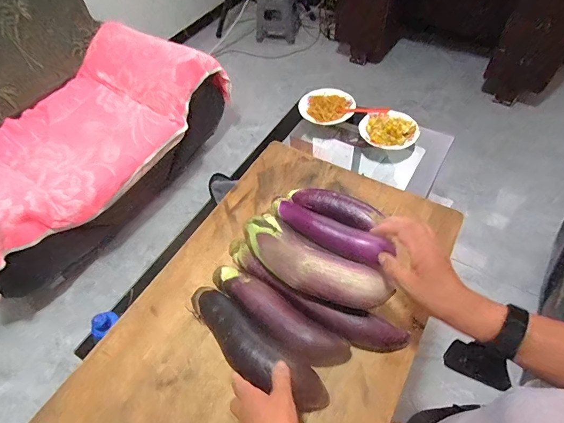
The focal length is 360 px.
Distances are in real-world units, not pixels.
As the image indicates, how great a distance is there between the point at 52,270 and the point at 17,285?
12.1cm

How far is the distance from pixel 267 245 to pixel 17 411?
1.278 m

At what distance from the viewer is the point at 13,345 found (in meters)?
1.352

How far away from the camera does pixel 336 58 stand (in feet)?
7.718

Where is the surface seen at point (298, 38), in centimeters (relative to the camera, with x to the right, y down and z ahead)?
(11.5, -116.3, 244.6)

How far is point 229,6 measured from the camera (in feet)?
8.135

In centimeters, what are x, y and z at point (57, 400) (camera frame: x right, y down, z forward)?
(-32.1, 27.0, 50.5)

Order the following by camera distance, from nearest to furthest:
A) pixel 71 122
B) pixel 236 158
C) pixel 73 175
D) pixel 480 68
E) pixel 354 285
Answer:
1. pixel 354 285
2. pixel 73 175
3. pixel 71 122
4. pixel 236 158
5. pixel 480 68

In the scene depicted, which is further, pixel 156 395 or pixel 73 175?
pixel 73 175

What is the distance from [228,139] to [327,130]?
2.271 ft

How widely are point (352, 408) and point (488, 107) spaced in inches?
79.44

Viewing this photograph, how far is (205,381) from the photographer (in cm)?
51.9

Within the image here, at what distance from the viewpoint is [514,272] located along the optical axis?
1475 mm

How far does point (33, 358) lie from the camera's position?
1321mm

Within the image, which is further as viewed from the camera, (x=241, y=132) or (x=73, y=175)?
(x=241, y=132)

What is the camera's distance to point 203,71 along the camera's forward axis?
1561 mm

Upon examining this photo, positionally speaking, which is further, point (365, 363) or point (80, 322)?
point (80, 322)

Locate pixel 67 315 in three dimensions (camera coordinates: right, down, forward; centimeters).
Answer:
(-84.7, 41.0, 140.3)

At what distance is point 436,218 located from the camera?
0.667 m

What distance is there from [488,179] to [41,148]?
2079 mm

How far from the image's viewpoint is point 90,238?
142.6 cm

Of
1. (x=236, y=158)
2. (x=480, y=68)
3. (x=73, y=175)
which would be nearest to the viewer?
(x=73, y=175)

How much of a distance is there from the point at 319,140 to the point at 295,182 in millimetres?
699
